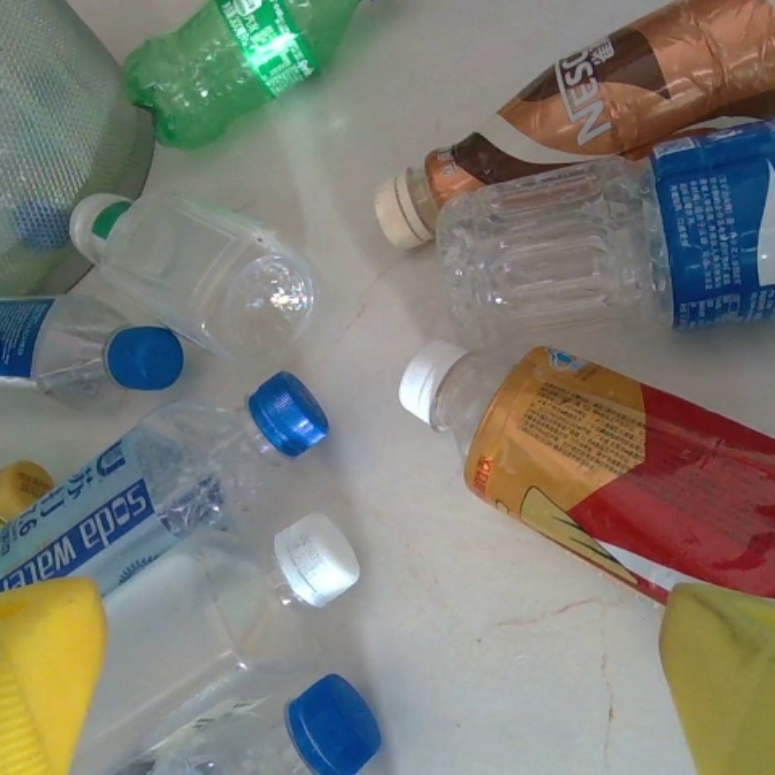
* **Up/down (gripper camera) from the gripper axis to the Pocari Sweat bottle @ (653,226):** up
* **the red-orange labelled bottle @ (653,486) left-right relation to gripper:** right
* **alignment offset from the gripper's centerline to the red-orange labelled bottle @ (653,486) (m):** 0.072 right; 0.027 down
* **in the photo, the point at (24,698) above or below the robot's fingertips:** below
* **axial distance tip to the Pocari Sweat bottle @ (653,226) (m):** 0.129
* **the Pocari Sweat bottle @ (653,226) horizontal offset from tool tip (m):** 0.084 right
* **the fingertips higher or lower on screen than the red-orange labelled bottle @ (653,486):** lower
